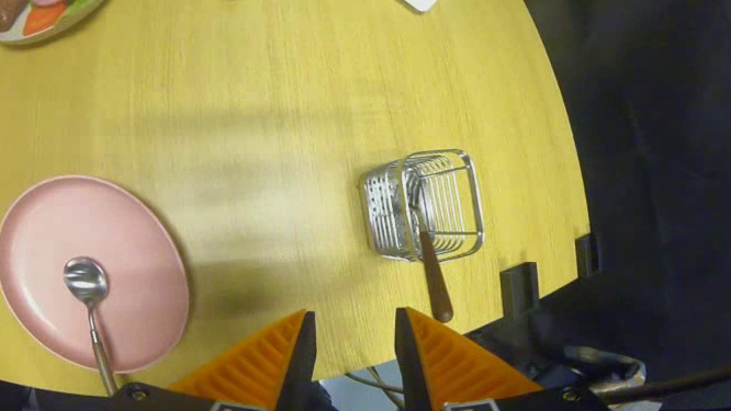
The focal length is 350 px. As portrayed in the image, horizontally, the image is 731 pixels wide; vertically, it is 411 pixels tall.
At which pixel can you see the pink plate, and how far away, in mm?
(132, 249), 273 mm

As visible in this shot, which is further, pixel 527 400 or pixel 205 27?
pixel 205 27

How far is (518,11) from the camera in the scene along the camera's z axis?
0.545m

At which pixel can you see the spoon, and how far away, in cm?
[91,303], 24.6 cm

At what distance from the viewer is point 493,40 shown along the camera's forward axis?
49.5 cm

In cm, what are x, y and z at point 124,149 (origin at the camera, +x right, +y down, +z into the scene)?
(-23.5, -5.5, 28.2)

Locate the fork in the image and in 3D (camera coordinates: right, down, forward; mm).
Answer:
(430, 272), at (47, 56, 249)

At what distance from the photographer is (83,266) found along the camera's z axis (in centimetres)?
24.6

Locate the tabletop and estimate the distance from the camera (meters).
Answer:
(266, 98), 0.345 meters

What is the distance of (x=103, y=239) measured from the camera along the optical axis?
0.262 m

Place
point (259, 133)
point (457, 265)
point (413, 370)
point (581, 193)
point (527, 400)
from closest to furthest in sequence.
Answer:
point (527, 400) < point (413, 370) < point (259, 133) < point (457, 265) < point (581, 193)

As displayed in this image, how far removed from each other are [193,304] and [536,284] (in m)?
0.420

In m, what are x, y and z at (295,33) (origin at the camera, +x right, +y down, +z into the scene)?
(-0.082, -0.229, 0.361)

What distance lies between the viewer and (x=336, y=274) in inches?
14.10

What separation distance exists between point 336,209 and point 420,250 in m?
0.119

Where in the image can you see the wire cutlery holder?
(425, 204)

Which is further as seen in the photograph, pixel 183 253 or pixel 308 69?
pixel 308 69

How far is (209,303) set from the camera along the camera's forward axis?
30.6 centimetres

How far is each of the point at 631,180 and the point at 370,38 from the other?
27.49 inches

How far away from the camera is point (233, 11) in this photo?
1.087ft

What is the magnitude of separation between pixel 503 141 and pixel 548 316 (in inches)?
48.24

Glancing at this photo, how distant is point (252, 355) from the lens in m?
0.109
